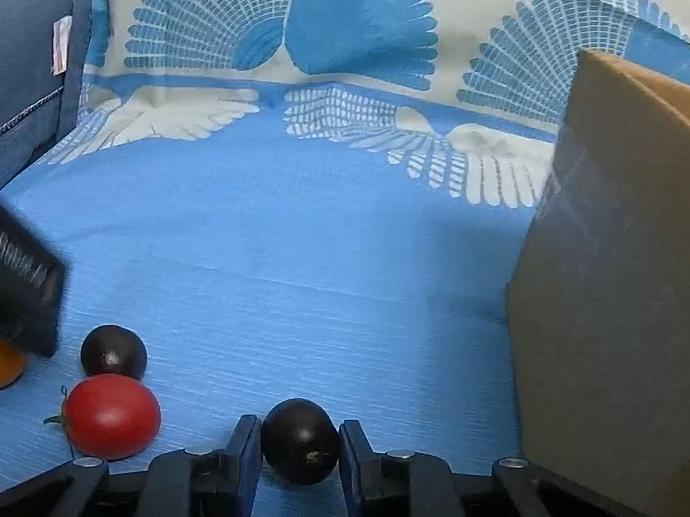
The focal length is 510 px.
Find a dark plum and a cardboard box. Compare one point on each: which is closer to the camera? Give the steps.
Dark plum: at (300, 441), depth ≈ 13.6 cm
Cardboard box: at (681, 297), depth ≈ 9.8 cm
Depths: 9.8 < 13.6
Closer to the camera: cardboard box
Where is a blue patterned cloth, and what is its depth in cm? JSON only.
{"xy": [307, 263], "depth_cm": 25.8}
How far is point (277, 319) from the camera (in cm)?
22.9
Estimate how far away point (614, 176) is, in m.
0.142
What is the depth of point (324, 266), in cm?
25.8
